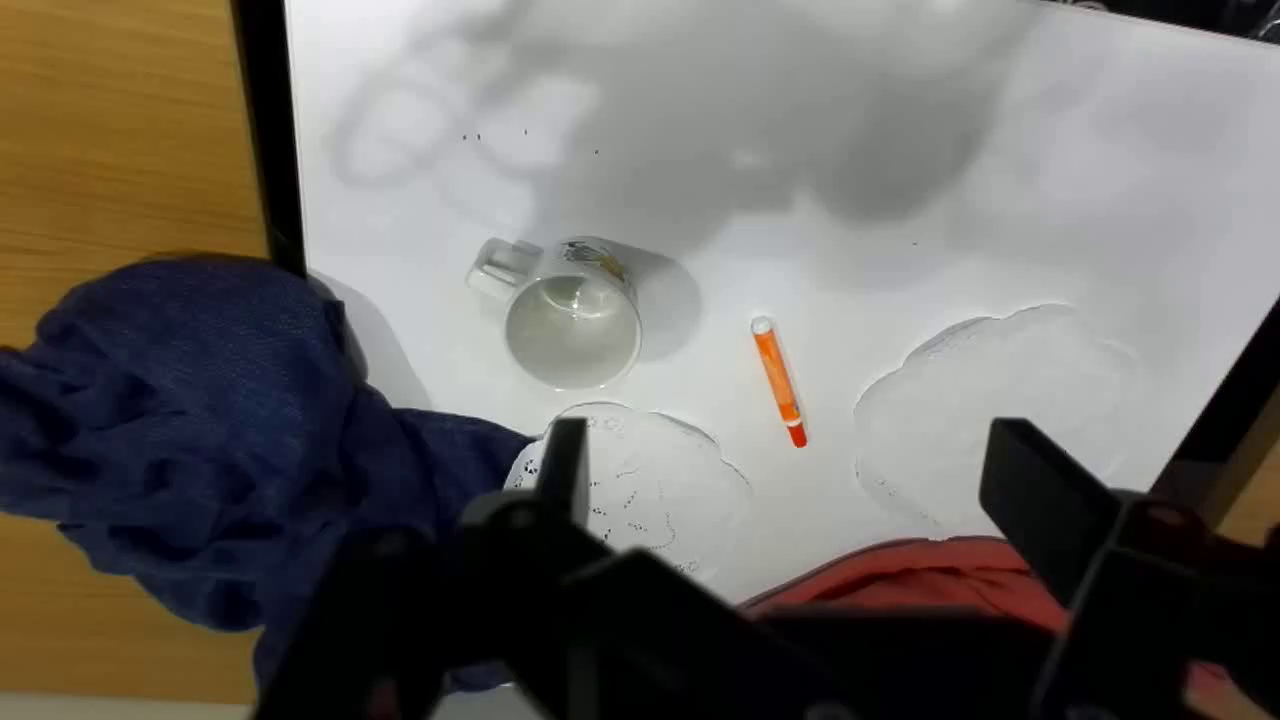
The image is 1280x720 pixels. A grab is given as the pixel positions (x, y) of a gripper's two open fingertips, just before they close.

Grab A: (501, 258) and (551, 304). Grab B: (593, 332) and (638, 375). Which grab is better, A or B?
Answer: B

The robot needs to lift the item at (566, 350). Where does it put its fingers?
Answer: [[524, 231], [558, 294]]

